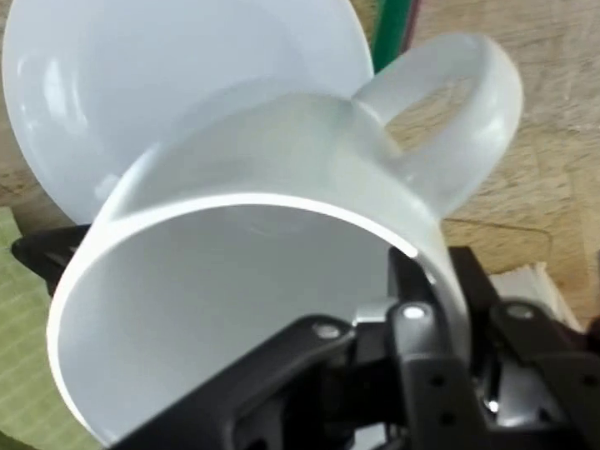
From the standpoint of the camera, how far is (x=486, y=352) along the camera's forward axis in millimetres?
131

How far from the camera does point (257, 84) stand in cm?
27.6

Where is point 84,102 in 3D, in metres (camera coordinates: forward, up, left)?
(0.292, 0.058, 0.102)

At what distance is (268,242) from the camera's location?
22.5cm

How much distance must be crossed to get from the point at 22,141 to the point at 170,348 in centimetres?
16.5

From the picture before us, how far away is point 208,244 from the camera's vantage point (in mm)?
213

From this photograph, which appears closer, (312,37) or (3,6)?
(312,37)

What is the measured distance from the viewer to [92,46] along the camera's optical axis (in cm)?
28.2

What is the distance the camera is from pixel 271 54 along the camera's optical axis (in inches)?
10.88

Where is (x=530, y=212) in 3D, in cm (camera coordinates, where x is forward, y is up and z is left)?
(29.7, 0.6, -11.3)

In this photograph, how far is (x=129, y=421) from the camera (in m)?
0.162

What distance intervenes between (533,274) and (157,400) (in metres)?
0.193

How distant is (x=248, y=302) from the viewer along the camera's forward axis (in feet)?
0.690

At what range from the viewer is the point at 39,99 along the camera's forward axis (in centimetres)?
29.0

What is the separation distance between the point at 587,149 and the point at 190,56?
190 millimetres

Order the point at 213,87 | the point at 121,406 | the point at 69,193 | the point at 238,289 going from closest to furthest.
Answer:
the point at 121,406
the point at 238,289
the point at 213,87
the point at 69,193

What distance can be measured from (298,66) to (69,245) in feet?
0.421

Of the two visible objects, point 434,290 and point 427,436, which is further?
point 434,290

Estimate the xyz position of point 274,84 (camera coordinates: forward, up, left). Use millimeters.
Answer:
(272, 63, 11)

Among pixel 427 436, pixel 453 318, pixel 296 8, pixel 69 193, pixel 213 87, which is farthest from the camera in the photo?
pixel 69 193

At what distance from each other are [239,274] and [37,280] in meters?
0.156

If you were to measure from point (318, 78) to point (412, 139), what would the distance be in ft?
0.178

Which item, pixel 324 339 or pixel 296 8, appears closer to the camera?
pixel 324 339
